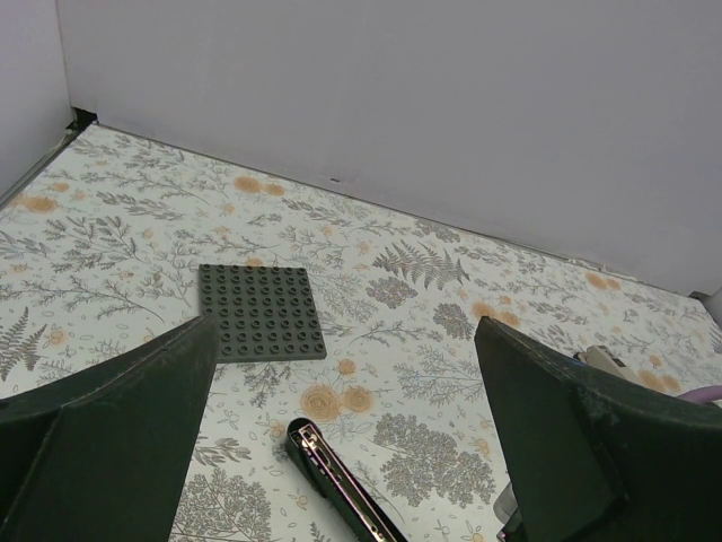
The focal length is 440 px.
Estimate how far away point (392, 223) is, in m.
0.695
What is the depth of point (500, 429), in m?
0.128
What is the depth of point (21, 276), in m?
0.434
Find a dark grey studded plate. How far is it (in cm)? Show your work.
Position in the image: (262, 305)
Opposite edges: (215, 313), (315, 309)
Apparent span = sqrt((315 - 215)^2 + (313 - 309)^2) = 100 px
Real span ≈ 11.0 cm
Depth = focal length * real span / apparent span = 440 * 11.0 / 100 = 48.4 cm
